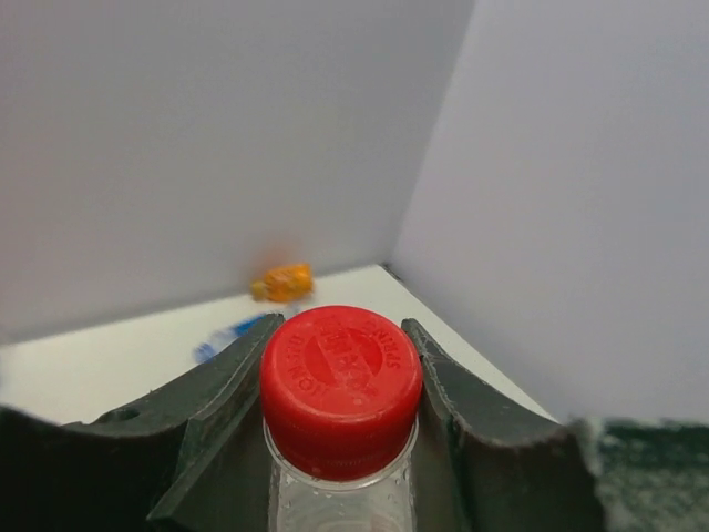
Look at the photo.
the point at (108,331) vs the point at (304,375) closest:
The point at (304,375)
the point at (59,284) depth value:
0.707 m
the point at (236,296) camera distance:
0.917 m
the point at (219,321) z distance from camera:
0.847 m
